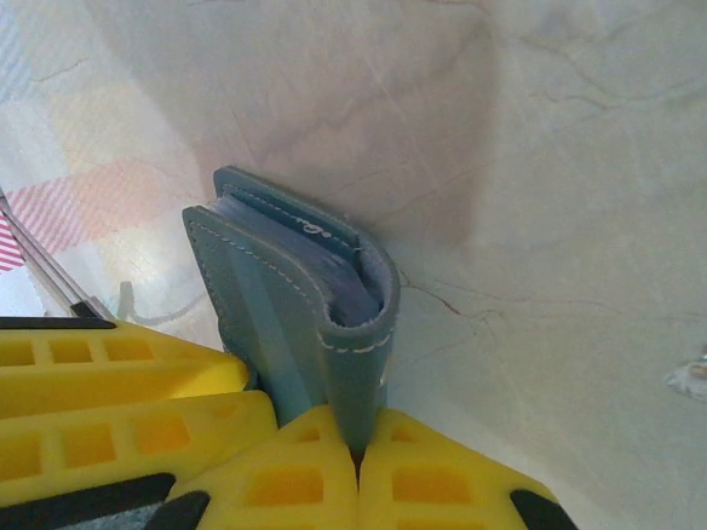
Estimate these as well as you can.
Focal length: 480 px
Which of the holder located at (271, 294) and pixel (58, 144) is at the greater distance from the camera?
Pixel (58, 144)
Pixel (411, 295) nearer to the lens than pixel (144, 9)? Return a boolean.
True
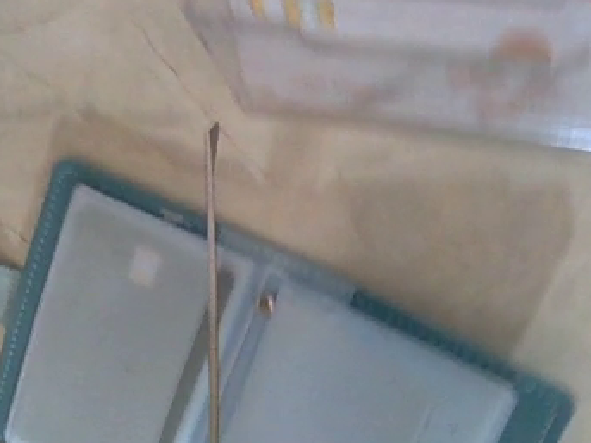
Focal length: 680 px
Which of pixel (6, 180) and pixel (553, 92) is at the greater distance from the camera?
Pixel (6, 180)
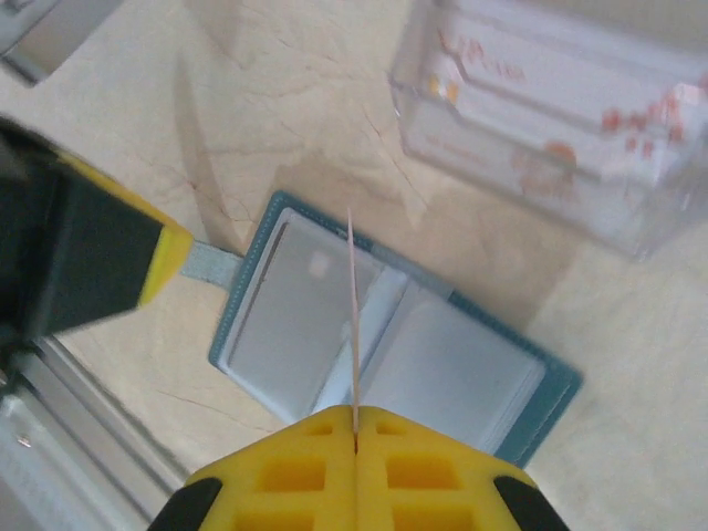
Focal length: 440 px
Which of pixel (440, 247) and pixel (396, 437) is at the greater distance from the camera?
Pixel (440, 247)
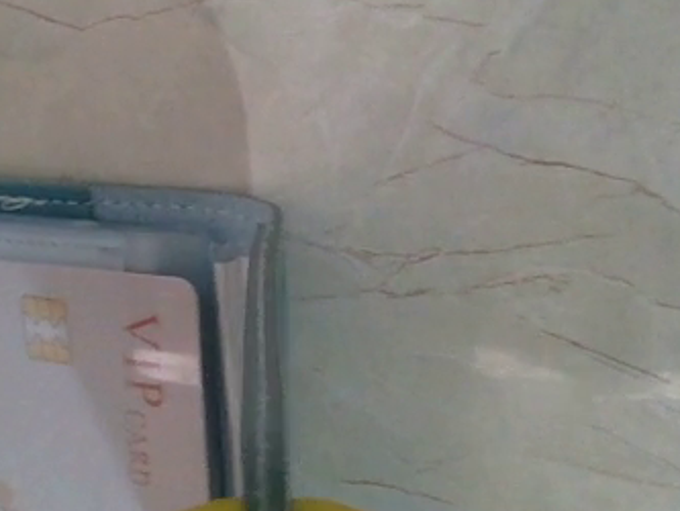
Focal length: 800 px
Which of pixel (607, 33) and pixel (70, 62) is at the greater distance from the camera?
Pixel (70, 62)
